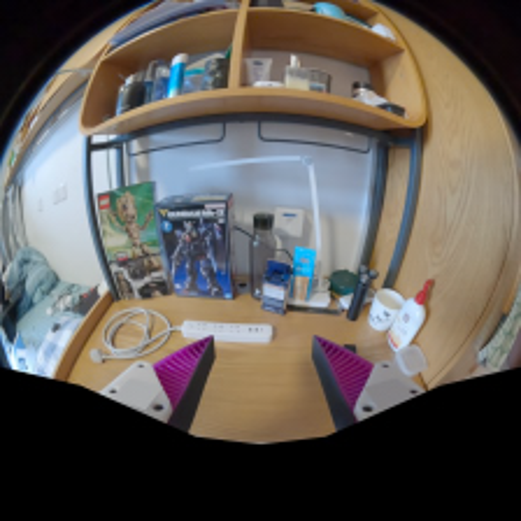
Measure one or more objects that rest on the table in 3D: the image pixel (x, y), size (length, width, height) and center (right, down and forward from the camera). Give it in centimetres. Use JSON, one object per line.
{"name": "white power strip", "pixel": [254, 333], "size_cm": [22.4, 3.7, 2.7], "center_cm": [-8.5, 18.1, 47.2]}

